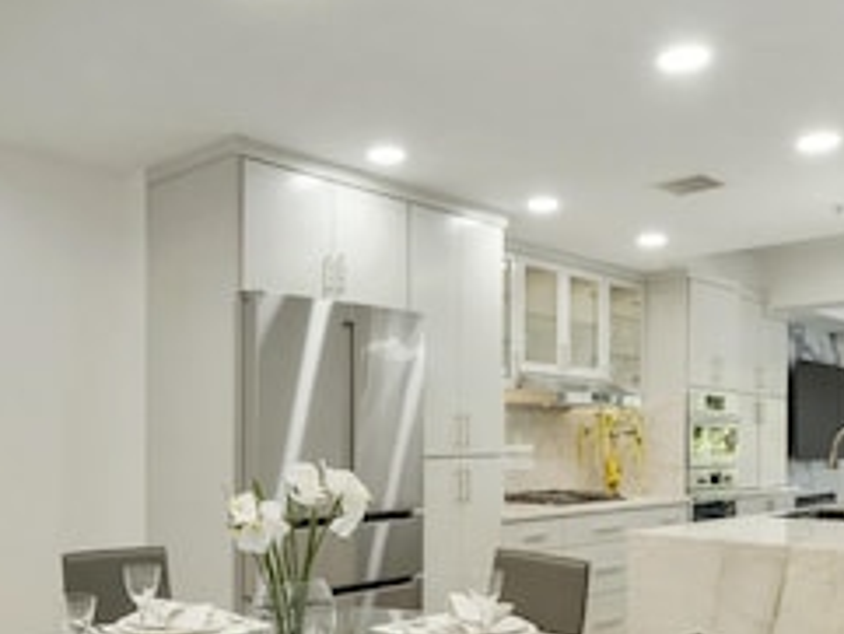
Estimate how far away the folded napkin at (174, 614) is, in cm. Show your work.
Opposite edges: (123, 618), (227, 619)
Actual span ≈ 28.3 cm
Span in the image = √((227 − 123)² + (619 − 618)²) = 104 px
Focal length ≈ 920 px
Distance from the camera = focal length × actual span ÷ span in the image = 920 × 28.3 ÷ 104 = 250.3 cm
